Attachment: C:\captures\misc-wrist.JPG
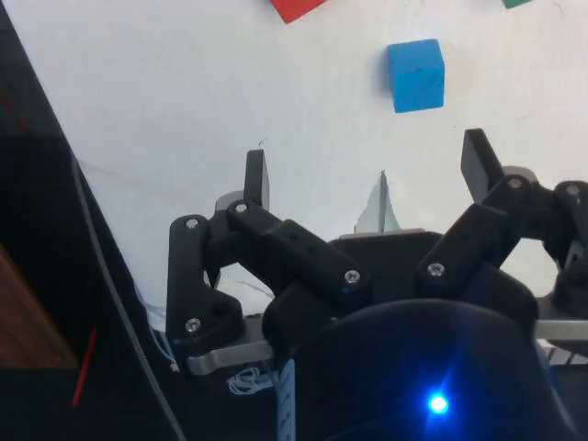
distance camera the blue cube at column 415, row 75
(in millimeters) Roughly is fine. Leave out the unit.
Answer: 542
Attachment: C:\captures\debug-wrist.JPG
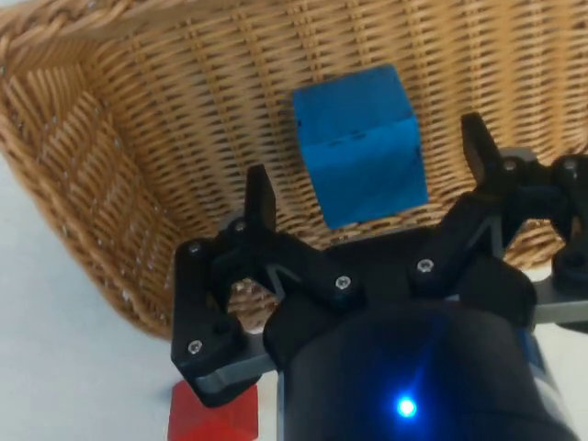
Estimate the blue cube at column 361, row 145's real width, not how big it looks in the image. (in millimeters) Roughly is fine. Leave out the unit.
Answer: 51
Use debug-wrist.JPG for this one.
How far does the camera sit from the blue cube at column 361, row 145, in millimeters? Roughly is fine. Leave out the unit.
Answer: 242
